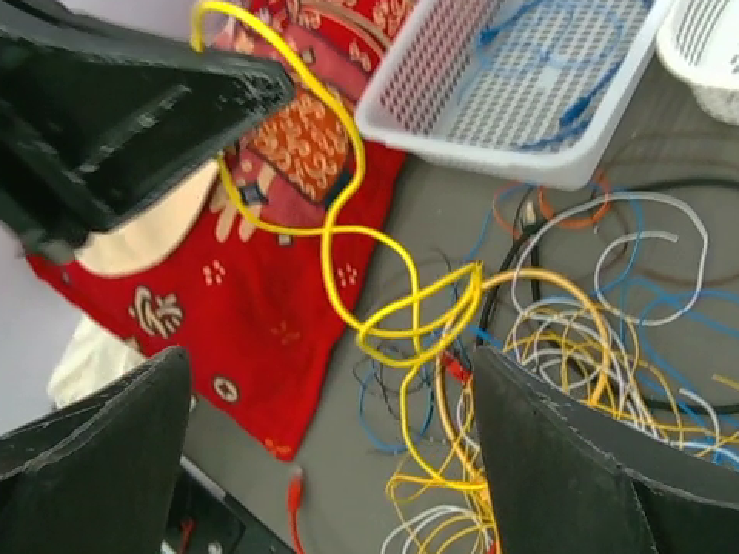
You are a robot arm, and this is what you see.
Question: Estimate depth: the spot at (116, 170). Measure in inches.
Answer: approx. 8 in

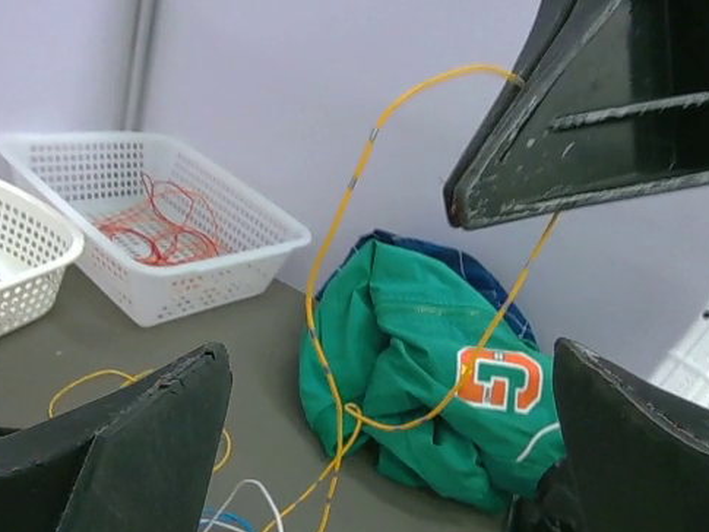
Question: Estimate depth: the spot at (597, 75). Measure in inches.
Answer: approx. 6 in

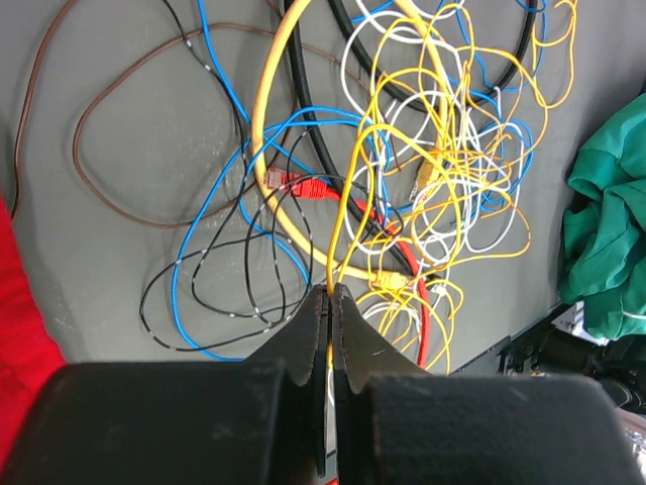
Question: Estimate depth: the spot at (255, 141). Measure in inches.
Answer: approx. 8 in

